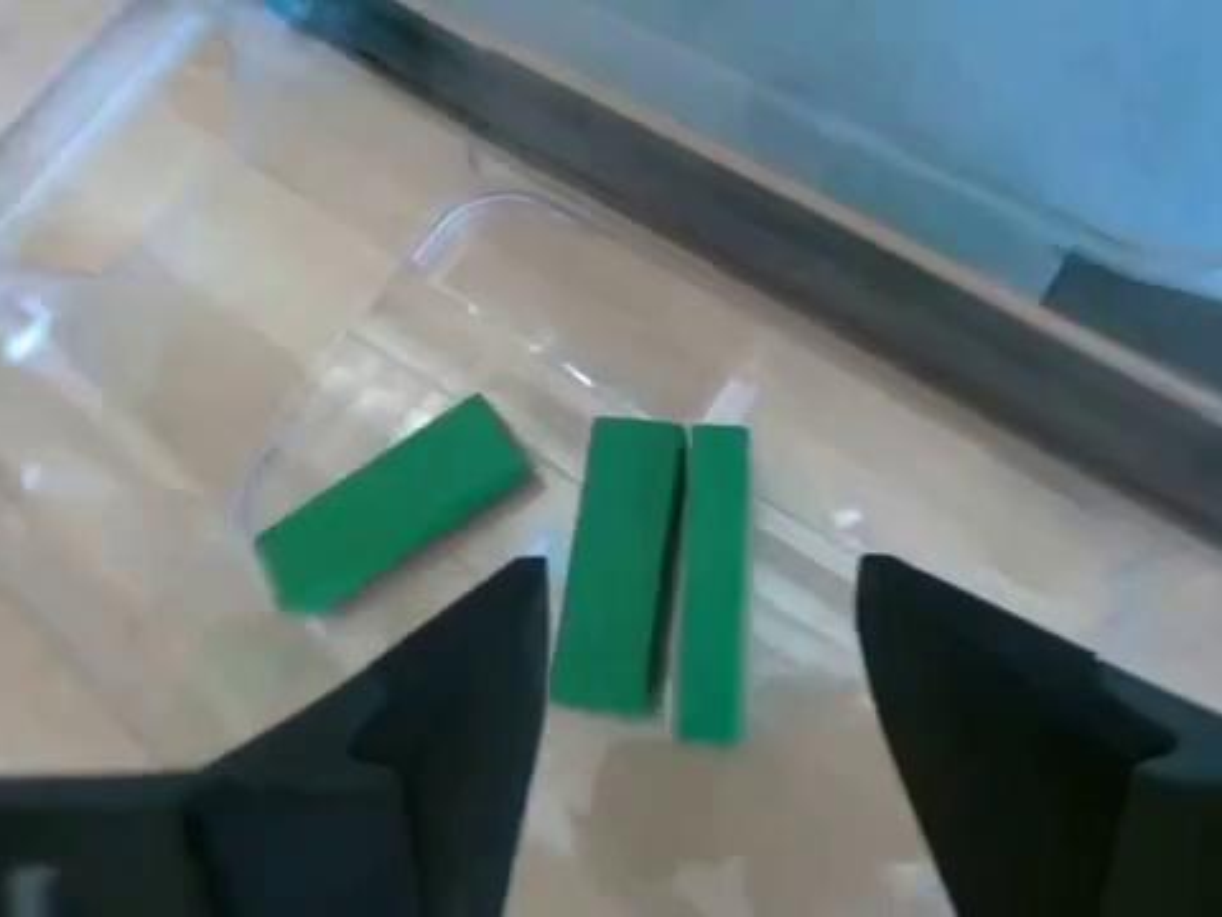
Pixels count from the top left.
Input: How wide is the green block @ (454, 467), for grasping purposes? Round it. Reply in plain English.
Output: Side to side, the width of the green block @ (454, 467) is about 3 centimetres.
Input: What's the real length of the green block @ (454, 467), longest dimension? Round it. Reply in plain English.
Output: The longest visible dimension of the green block @ (454, 467) is 7 centimetres.
